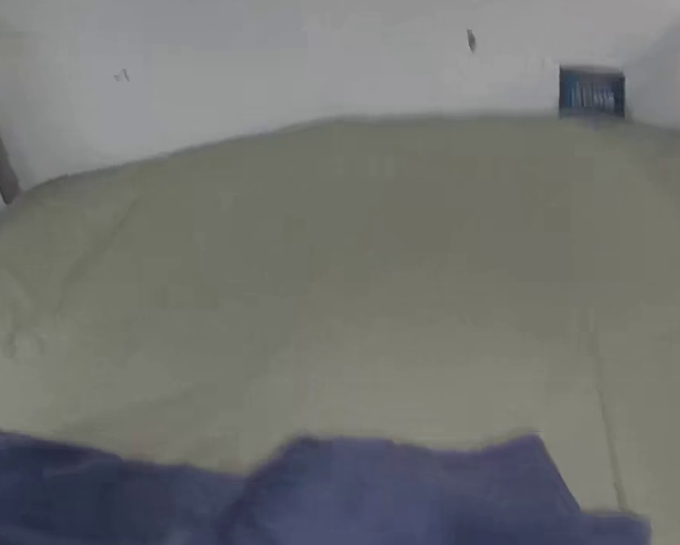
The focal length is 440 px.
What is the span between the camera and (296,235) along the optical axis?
561 millimetres

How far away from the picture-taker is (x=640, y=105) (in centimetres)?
96.9

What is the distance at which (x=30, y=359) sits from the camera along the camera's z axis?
1.428ft

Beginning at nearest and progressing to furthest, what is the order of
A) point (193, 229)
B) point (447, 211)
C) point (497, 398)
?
point (497, 398) < point (447, 211) < point (193, 229)

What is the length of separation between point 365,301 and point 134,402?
0.227m

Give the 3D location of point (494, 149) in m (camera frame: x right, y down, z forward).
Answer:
(0.280, -0.241, 0.798)

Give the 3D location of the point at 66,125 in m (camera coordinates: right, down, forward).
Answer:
(-0.904, -0.534, 1.297)

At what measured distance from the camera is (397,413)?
297mm

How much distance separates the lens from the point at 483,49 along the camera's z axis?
3.317 ft

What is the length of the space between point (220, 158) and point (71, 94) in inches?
28.10

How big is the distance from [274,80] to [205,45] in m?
0.224

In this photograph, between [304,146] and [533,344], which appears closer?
[533,344]

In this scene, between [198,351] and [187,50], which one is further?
[187,50]

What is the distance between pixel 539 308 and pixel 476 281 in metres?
0.070

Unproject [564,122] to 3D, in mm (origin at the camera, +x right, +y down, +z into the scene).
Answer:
(531, -397, 985)

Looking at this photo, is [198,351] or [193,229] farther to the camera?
[193,229]

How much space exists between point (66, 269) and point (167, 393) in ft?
1.342

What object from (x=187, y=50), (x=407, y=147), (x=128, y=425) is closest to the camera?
(x=128, y=425)

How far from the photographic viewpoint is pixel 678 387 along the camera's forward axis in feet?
0.894

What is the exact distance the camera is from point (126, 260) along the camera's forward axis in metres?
0.600

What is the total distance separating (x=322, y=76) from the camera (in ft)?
3.684

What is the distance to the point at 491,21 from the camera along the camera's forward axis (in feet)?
3.190

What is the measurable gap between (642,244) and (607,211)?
9.2 cm
